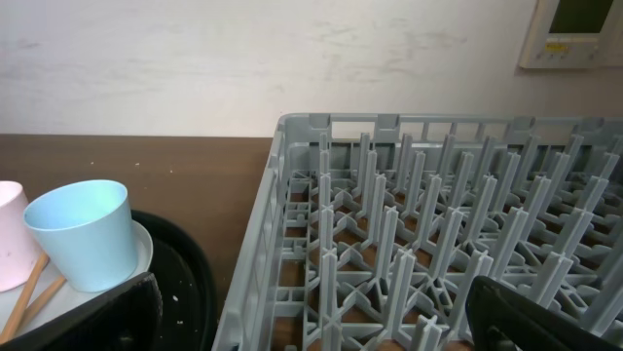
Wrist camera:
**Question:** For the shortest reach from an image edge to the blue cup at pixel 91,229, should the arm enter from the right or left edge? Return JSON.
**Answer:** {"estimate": "left"}

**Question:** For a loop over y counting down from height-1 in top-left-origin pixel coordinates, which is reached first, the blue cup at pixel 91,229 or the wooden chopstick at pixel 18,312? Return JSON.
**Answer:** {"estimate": "the wooden chopstick"}

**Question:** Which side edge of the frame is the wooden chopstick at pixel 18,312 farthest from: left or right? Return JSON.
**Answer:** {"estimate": "right"}

